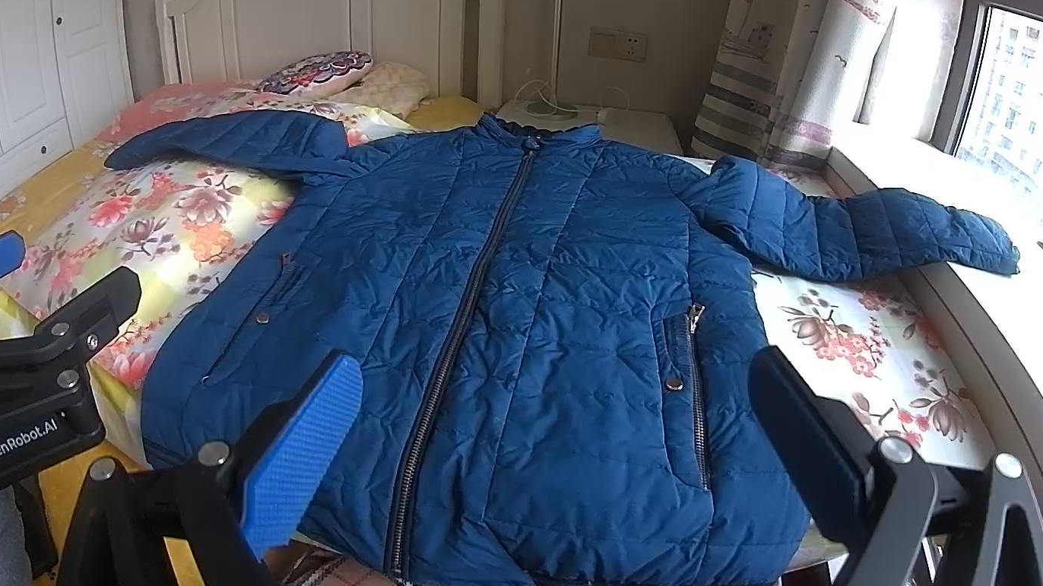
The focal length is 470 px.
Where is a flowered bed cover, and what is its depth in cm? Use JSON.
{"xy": [175, 220], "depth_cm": 42.6}
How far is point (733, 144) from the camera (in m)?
1.084
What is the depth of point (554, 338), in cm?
34.9
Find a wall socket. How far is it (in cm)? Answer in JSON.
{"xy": [626, 45], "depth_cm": 132.2}
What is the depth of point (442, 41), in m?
1.339
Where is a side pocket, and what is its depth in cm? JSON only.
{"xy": [677, 331], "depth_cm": 37.5}
